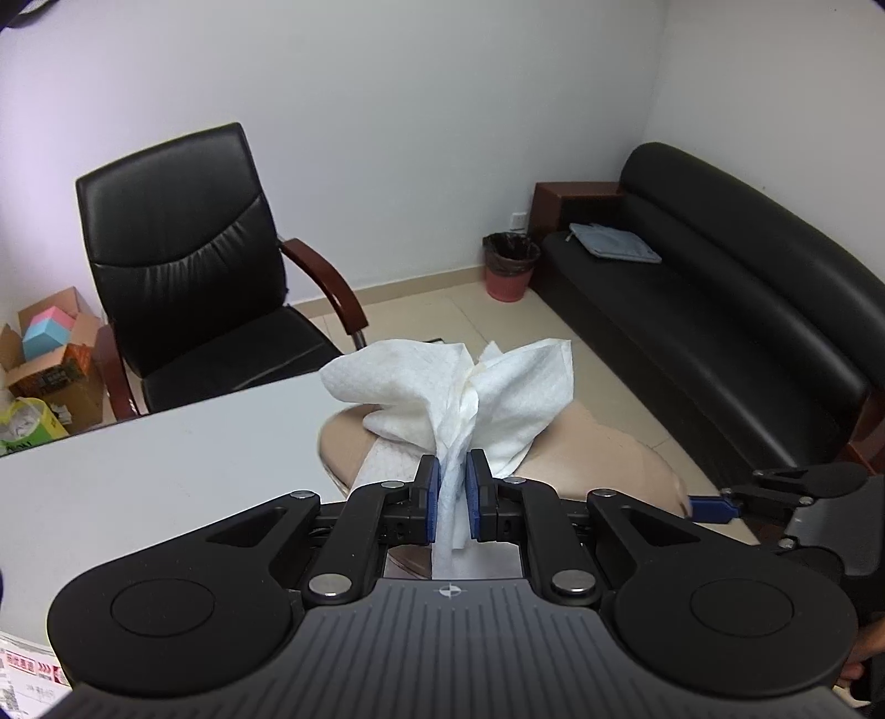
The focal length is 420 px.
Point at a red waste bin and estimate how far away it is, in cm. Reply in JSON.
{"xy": [509, 271], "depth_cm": 183.9}
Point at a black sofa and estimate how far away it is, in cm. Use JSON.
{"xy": [747, 332], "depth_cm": 137.1}
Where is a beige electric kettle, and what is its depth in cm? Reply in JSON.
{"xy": [598, 459], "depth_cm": 18.2}
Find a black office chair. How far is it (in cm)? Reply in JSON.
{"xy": [188, 266], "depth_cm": 85.4}
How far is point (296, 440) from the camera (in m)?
0.451
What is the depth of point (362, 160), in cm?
142.9
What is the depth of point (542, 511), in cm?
8.9
